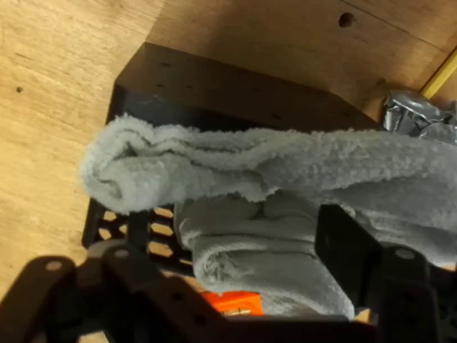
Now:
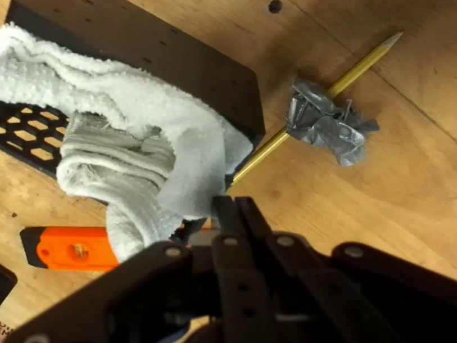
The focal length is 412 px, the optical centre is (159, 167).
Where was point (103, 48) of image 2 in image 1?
[236, 116]
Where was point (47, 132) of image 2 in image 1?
[150, 221]
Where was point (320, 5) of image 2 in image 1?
[396, 8]
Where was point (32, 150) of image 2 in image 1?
[148, 248]
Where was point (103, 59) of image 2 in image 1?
[244, 130]
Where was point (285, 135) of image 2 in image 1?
hidden
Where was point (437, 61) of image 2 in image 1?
out of view
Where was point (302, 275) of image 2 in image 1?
on the gripper
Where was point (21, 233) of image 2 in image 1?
hidden
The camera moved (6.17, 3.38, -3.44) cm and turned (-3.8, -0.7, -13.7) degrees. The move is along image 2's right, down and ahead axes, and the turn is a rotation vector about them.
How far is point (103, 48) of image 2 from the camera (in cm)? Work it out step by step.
In image 1: (236, 116)
Lens distortion: small
Corrected for the turn = (236, 116) rotated by (3.8, 0.7, 13.7) degrees = (255, 109)
Shift in x = 255 - 103 = 152 px
Pixels from centre = 255 - 159 = 96 px
Depth = (focal length · move right - pixels from centre · move ahead) / shift = (412 · 6.17 - 96 · (-3.44)) / 152 = (2542.04 - (-330.24)) / 152 = 2872.28 / 152 = 18.9 cm
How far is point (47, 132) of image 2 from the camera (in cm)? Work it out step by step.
In image 1: (150, 221)
Lens distortion: small
Corrected for the turn = (150, 221) rotated by (3.8, 0.7, 13.7) degrees = (146, 191)
Shift in x = 146 - 47 = 99 px
Pixels from centre = 146 - 159 = -13 px
Depth = (focal length · move right - pixels from centre · move ahead) / shift = (412 · 6.17 - (-13) · (-3.44)) / 99 = (2542.04 - 44.72) / 99 = 2497.32 / 99 = 25.2 cm
